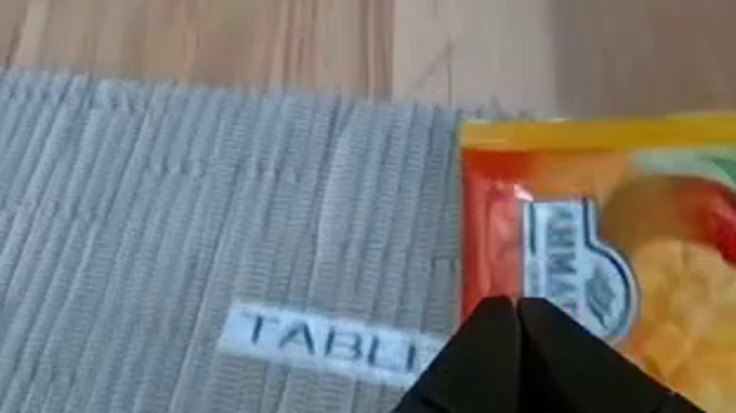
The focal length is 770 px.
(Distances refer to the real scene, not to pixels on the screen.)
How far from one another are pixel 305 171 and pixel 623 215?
0.059m

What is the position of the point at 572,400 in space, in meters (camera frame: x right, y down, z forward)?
(0.020, 0.019, 0.072)

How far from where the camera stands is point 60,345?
0.478 ft

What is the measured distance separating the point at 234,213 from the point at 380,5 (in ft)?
0.171

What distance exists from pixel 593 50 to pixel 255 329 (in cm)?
8.1

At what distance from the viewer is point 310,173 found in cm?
14.7

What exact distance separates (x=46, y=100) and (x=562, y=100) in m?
0.109

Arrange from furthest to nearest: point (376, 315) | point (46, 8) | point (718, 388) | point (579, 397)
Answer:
point (46, 8)
point (376, 315)
point (718, 388)
point (579, 397)

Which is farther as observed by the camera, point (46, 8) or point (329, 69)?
point (46, 8)

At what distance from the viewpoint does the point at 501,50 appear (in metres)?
0.147

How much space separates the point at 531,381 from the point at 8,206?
0.120 meters

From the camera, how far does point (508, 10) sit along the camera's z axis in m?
0.150

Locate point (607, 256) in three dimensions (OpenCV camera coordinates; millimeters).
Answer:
(40, 8, 123)

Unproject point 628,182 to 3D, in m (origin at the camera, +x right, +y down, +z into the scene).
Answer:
(0.045, -0.004, 0.127)

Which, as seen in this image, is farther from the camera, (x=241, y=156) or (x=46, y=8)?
(x=46, y=8)

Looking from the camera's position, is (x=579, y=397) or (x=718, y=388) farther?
(x=718, y=388)

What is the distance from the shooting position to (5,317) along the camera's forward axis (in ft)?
0.496

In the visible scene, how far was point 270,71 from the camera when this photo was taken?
15.9cm

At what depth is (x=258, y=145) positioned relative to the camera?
0.153m

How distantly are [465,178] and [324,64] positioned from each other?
0.040 metres

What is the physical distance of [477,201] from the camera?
0.134 meters

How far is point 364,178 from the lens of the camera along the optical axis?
14.4 centimetres

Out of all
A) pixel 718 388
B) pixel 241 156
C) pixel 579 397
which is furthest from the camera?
pixel 241 156
